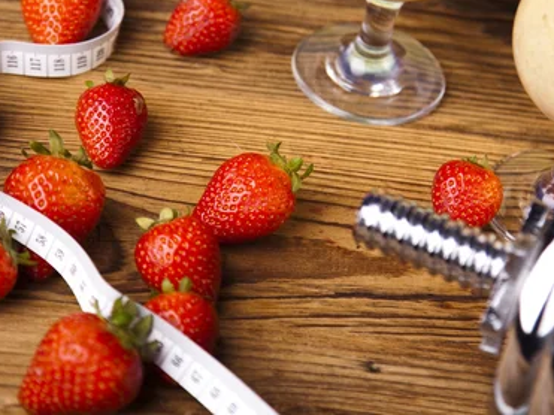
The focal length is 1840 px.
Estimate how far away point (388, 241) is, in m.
0.609
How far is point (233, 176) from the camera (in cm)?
69.1
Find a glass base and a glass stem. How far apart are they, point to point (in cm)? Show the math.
Glass base: at (368, 85), depth ≈ 79.0 cm
Glass stem: at (372, 52), depth ≈ 79.6 cm
Gap in the image plane ≈ 1.4 cm
Depth gap = 79.6 − 79.0 = 0.6 cm
Distance = √(gap in the image plane² + depth gap²) = √(1.4² + 0.6²) = 1.5 cm
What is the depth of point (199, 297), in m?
0.647
